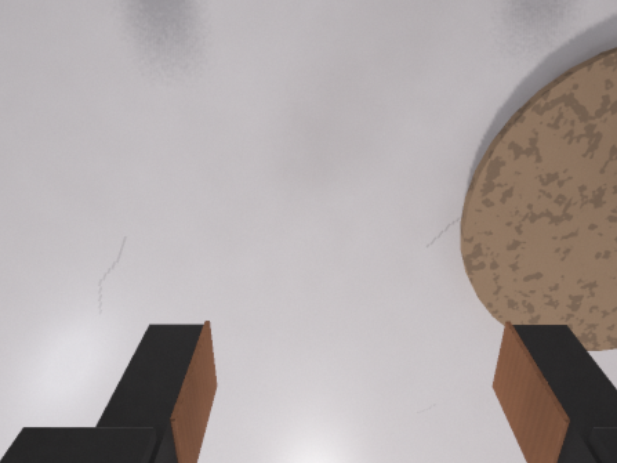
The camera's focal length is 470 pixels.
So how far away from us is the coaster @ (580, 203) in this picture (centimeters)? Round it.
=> From where the picture was taken, the coaster @ (580, 203) is about 14 centimeters away.
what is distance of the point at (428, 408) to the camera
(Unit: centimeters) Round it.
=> The camera sees the point at (428, 408) at a depth of 18 centimeters.
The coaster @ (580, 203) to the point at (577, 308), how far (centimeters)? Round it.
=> The actual distance between the coaster @ (580, 203) and the point at (577, 308) is close to 4 centimeters.
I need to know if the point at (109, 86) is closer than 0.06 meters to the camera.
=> no
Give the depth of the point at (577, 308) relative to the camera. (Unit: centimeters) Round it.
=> The distance from the camera to the point at (577, 308) is 16 centimeters.
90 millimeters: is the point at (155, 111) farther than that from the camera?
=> yes
